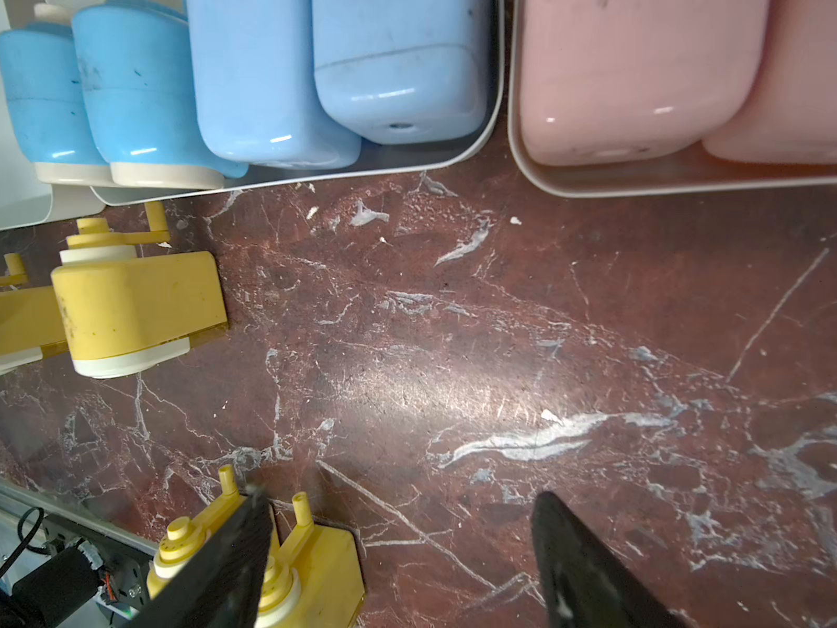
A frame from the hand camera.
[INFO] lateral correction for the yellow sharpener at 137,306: left
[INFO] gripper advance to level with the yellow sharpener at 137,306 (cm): 13
